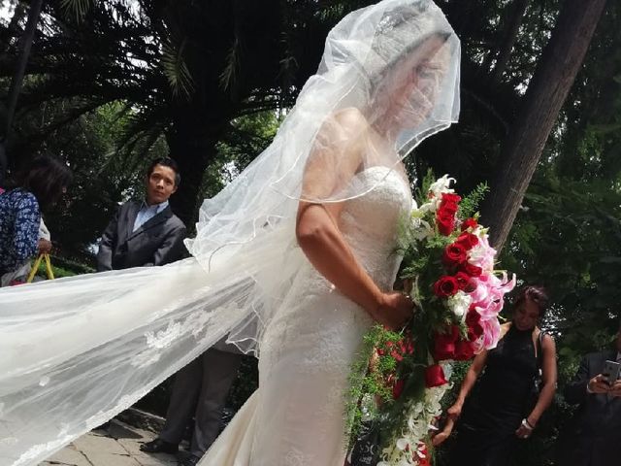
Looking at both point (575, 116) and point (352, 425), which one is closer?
point (352, 425)

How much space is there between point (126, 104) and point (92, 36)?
8.74 ft

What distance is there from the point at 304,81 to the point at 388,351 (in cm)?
787

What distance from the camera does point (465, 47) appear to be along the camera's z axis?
9555 millimetres

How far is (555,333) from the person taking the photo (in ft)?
24.7

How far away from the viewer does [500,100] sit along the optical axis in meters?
8.97

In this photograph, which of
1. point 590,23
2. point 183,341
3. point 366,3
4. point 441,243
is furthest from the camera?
point 366,3

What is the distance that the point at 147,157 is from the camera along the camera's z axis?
1950 centimetres

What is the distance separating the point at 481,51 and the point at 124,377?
9036mm

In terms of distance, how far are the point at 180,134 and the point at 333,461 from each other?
29.2ft

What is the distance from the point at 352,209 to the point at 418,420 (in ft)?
2.29

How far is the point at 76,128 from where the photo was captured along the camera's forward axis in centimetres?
2245

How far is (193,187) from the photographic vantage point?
10.6m

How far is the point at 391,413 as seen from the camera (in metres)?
2.13

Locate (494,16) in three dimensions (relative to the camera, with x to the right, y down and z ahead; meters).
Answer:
(2.62, -3.08, 9.84)

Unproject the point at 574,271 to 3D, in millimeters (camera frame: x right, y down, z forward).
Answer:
(2537, 368, 6613)

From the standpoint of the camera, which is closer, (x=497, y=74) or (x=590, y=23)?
(x=590, y=23)

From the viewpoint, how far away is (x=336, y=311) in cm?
220

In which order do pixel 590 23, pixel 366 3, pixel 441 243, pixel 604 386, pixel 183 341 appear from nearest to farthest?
pixel 441 243 < pixel 183 341 < pixel 604 386 < pixel 590 23 < pixel 366 3

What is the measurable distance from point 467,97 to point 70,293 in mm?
7372

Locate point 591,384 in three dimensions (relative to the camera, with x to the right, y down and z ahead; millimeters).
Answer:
(1848, 999, 4535)

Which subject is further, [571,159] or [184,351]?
[571,159]

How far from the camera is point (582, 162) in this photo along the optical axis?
8766 mm
